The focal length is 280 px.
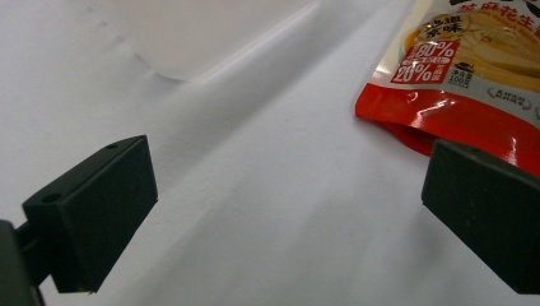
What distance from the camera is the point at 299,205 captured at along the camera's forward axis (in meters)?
0.124

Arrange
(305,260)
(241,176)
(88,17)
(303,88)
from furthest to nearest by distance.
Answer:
(88,17) → (303,88) → (241,176) → (305,260)

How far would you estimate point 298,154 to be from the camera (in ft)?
0.446

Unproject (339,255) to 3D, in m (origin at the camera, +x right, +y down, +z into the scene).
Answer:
(0.028, 0.042, 0.113)

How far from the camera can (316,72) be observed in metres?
0.160

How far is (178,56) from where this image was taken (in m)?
0.145

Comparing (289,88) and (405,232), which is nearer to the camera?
(405,232)

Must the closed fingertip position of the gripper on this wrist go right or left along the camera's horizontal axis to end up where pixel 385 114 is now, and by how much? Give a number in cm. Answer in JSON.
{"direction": "right", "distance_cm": 4.4}

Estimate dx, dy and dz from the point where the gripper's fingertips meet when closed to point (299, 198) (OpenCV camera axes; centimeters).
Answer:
(0.4, 1.8, 1.4)

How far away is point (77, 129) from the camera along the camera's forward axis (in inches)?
6.12

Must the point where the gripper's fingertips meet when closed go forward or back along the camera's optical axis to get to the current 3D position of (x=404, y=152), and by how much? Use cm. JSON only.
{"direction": "forward", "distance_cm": 2.0}

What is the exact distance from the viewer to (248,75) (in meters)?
0.163

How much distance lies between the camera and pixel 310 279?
11.0 cm

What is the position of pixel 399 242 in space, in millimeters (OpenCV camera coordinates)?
(53, 37, 113)

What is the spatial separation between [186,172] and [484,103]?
0.136 metres

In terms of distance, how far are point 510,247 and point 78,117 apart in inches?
7.77

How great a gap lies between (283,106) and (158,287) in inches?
4.08

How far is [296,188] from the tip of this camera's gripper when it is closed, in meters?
0.022

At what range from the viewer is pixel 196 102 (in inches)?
6.17

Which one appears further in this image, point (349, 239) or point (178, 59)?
point (178, 59)

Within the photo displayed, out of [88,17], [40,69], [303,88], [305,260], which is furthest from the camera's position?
[88,17]

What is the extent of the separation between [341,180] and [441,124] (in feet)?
0.157

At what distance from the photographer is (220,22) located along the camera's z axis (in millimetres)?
141

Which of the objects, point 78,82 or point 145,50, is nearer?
point 145,50

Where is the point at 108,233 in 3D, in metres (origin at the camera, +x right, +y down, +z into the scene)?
(-0.038, 0.019, 0.064)

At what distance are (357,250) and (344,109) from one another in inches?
2.81

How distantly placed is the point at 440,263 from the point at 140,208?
0.112 m
